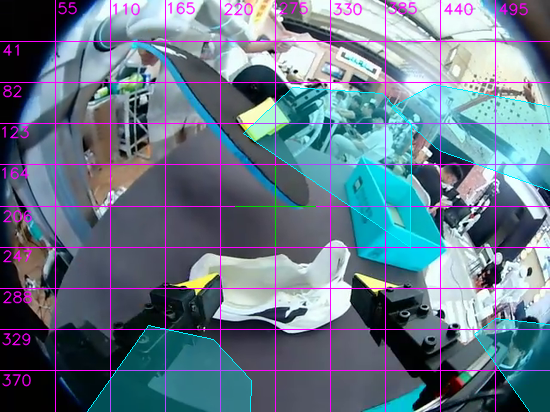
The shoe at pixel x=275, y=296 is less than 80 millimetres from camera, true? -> No
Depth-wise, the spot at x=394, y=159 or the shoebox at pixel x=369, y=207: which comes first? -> shoebox at pixel x=369, y=207
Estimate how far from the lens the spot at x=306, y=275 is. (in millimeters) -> 244
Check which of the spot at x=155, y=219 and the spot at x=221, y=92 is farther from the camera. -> spot at x=155, y=219
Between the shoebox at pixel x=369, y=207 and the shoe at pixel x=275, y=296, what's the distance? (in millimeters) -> 390
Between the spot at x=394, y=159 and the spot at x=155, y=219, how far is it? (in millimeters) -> 4980
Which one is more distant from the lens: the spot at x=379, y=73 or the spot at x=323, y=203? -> spot at x=379, y=73
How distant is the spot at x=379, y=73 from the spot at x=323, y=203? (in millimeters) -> 6972
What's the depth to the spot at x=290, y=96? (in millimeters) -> 178
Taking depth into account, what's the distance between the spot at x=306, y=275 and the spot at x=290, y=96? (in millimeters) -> 233
